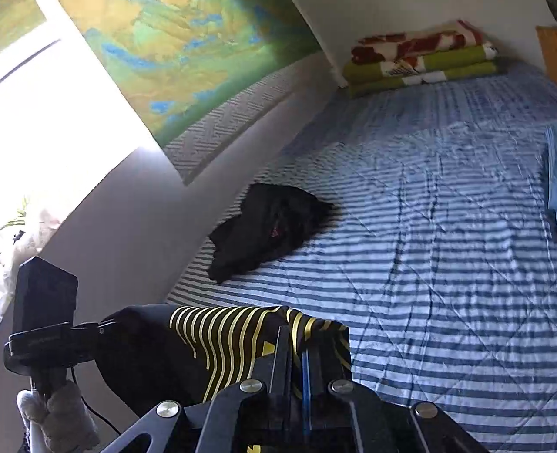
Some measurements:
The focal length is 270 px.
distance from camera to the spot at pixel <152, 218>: 79.2cm
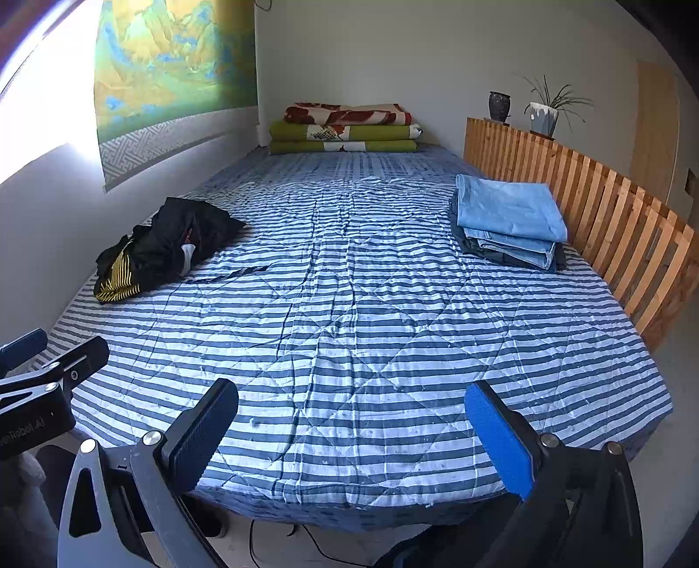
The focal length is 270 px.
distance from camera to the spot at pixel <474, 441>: 24.0cm
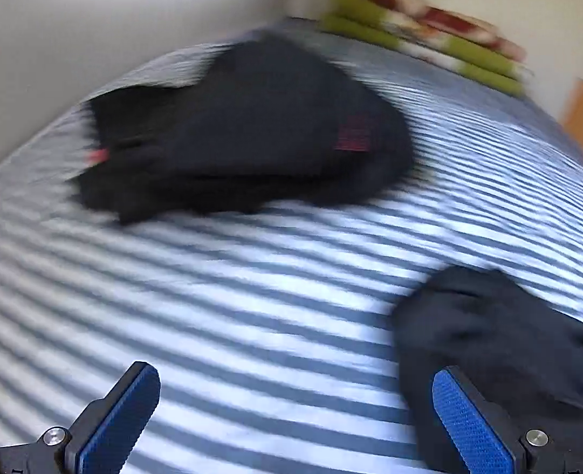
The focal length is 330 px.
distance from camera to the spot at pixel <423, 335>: 18.9cm
